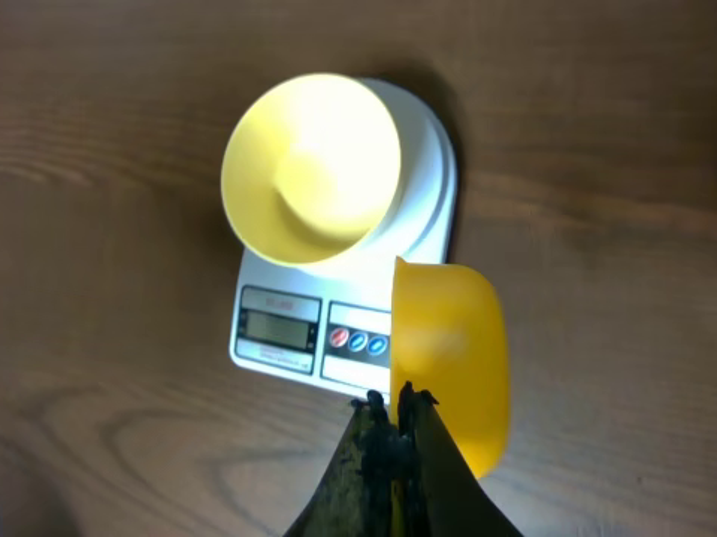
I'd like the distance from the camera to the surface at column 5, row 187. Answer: Approximately 51.4 centimeters
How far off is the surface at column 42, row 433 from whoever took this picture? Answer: Approximately 45.3 centimeters
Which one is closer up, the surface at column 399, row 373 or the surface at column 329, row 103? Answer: The surface at column 399, row 373
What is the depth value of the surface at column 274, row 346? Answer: Approximately 36.0 centimeters
